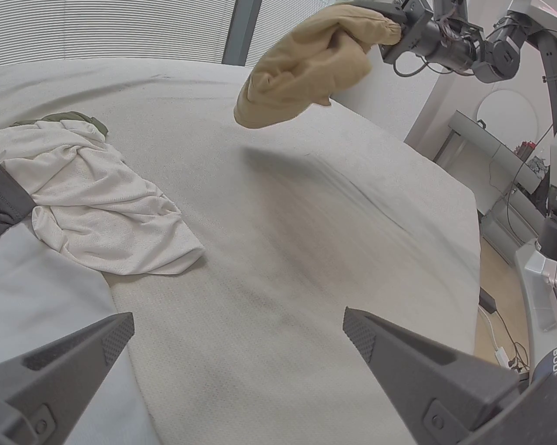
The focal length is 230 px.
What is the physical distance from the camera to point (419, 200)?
0.535 m

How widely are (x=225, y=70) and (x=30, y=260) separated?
1.125 meters

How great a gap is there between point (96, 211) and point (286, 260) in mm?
205

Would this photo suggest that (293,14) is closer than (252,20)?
No

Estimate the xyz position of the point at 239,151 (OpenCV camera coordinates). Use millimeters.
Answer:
(-67, -126, 383)

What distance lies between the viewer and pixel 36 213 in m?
0.125

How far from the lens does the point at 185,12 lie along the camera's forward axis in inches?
32.90

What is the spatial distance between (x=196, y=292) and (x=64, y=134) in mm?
236

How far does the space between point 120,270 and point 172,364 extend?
89mm

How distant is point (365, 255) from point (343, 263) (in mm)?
49

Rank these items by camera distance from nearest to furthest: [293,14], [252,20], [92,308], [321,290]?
[92,308], [321,290], [252,20], [293,14]

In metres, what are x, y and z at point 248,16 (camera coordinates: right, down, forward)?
(-0.120, -1.216, 1.010)

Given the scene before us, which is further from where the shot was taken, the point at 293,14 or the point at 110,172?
the point at 293,14

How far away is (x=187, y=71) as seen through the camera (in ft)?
2.325

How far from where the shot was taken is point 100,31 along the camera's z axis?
604mm

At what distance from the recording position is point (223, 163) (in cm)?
34.0

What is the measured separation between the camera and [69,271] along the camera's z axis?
4.98 inches

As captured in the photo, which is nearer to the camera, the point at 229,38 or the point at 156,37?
the point at 156,37

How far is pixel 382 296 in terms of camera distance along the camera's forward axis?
0.269 m

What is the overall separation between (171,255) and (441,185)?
0.902 m

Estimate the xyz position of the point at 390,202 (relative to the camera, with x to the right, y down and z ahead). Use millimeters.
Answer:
(236, -38, 457)

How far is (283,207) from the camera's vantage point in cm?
32.0

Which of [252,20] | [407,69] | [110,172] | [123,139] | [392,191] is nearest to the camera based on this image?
[110,172]
